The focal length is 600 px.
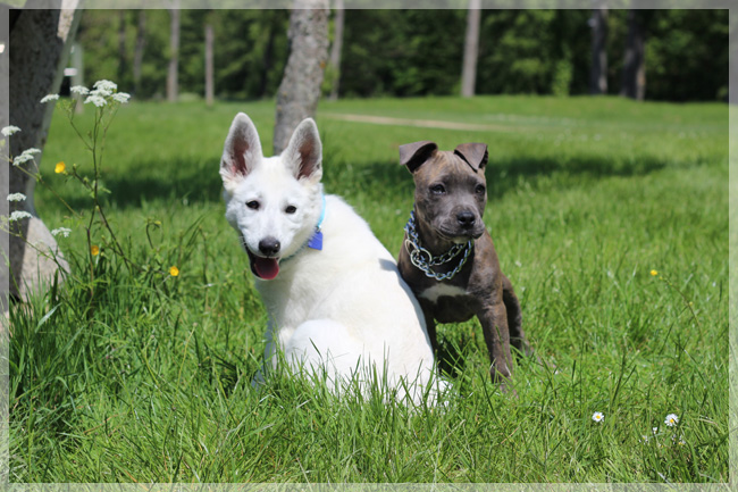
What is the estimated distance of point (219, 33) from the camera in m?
60.4

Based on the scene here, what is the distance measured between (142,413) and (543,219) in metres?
4.50

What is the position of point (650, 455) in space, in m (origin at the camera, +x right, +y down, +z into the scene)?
(1.11, 0.83, 2.38)

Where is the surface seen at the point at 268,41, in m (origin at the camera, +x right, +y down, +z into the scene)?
(-9.48, -19.28, 56.91)

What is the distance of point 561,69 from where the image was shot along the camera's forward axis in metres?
49.0

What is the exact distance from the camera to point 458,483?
2363 mm

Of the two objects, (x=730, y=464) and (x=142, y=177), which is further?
(x=142, y=177)

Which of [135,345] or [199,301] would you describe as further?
[199,301]

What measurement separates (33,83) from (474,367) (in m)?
3.43

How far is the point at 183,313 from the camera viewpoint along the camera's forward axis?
12.5ft

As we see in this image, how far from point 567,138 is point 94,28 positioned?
112 feet

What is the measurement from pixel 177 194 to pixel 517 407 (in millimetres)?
5966

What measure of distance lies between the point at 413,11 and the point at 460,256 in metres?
55.3

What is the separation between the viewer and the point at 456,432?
2541 mm

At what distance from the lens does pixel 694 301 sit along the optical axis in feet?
13.3

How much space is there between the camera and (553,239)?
212 inches

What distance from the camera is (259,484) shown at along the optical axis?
7.73 ft

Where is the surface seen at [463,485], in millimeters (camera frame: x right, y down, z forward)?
(370, 934, 2352)

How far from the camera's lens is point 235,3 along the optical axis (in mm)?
44188

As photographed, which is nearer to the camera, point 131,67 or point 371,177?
point 371,177

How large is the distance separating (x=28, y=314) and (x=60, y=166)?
795 millimetres

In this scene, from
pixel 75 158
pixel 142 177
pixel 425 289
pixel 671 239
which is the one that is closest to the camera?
pixel 425 289

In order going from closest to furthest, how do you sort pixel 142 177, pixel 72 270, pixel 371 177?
pixel 72 270
pixel 371 177
pixel 142 177
